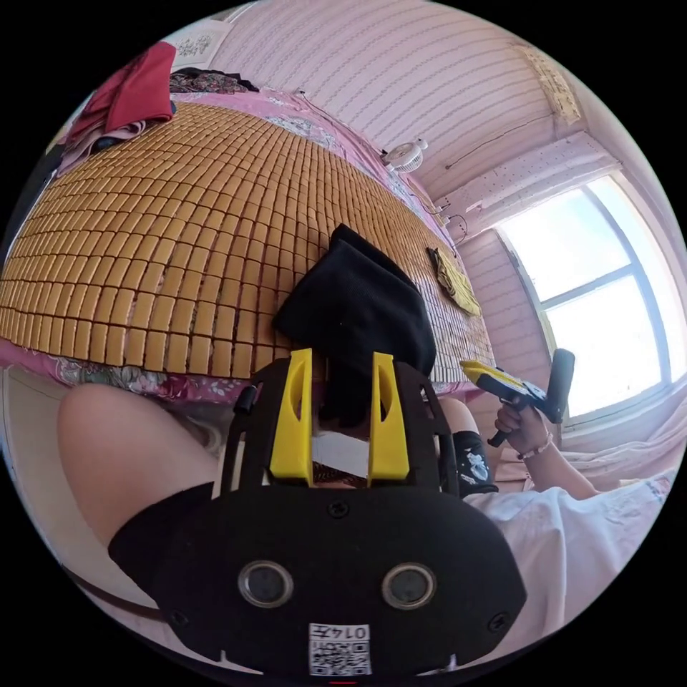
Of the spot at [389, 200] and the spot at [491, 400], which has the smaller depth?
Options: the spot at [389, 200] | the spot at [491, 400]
the spot at [389, 200]

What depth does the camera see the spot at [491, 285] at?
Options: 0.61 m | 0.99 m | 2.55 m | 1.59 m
1.59 m

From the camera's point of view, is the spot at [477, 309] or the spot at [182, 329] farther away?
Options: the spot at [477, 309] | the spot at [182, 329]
the spot at [477, 309]

